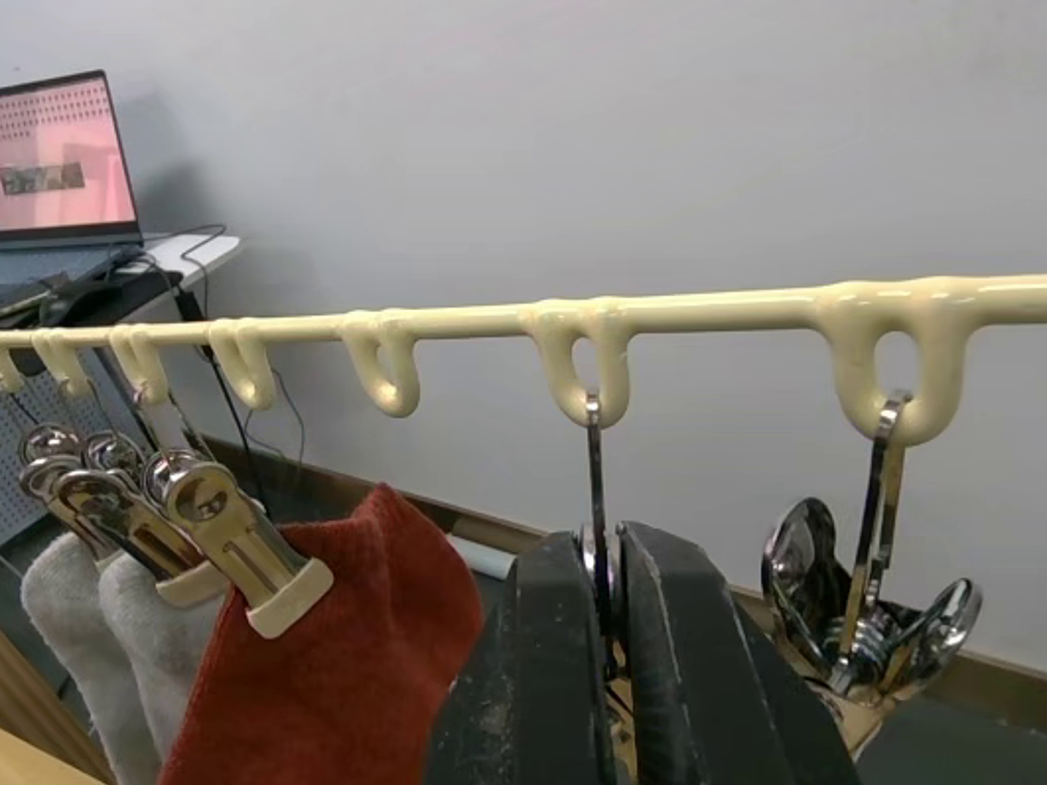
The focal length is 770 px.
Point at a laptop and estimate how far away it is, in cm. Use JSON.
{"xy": [44, 148], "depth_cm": 109.1}
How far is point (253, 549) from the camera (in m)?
0.157
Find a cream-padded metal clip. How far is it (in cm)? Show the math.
Pixel: (237, 344)
Edges: (231, 322), (257, 409)
Size in pixels = √((257 − 231)² + (409 − 322)²) = 91 px
Actual size ≈ 1.8 cm
Distance = focal length × actual size ÷ size in pixels = 770 × 1.8 ÷ 91 = 15.2 cm
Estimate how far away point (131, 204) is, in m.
1.066
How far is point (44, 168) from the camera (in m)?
1.098
